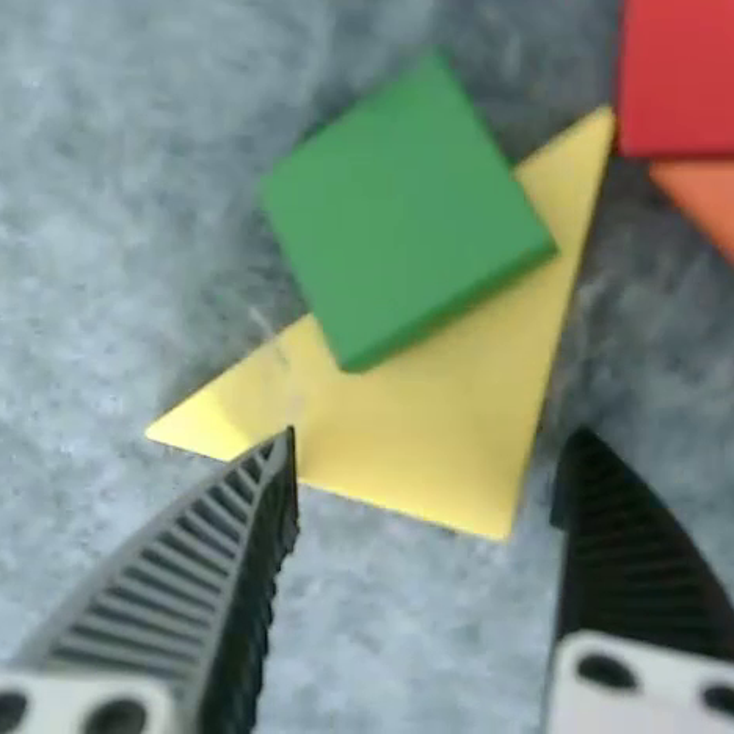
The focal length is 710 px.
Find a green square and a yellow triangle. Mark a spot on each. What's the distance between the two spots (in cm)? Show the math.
Green square: pixel (402, 209), depth ≈ 11.1 cm
Yellow triangle: pixel (422, 427), depth ≈ 12.4 cm
Gap in the image plane ≈ 3.6 cm
Depth gap = 12.4 - 11.1 = 1.3 cm
Straight-line distance = √(gap in the image plane² + depth gap²) = √(3.6² + 1.3²) = 3.8 cm
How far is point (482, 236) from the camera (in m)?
0.105
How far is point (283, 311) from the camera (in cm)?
13.6
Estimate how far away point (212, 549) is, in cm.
9.5
